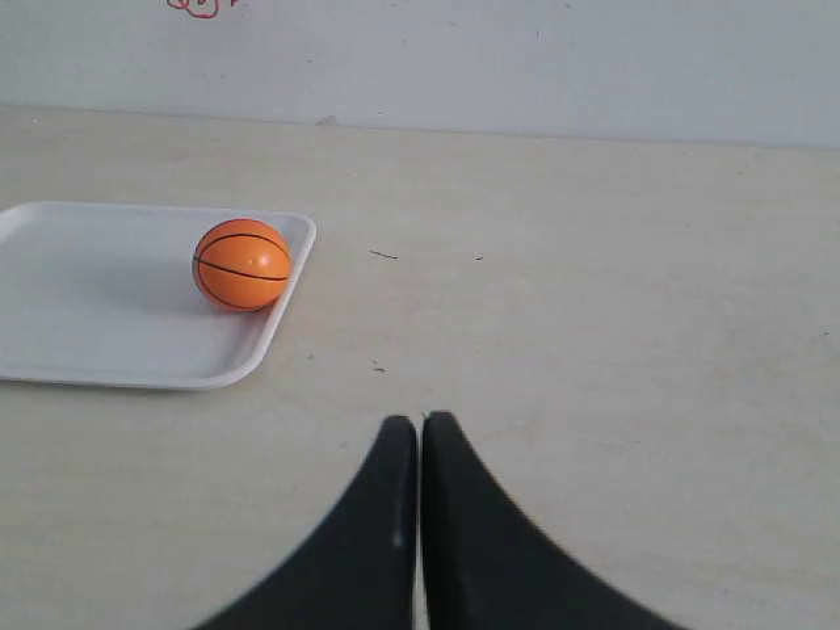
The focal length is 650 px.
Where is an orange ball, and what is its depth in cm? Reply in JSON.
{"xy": [242, 264], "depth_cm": 39.2}
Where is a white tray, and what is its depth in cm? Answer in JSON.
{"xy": [79, 302], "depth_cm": 43.9}
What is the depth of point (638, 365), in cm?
38.3
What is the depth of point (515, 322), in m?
0.418
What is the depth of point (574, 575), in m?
0.069
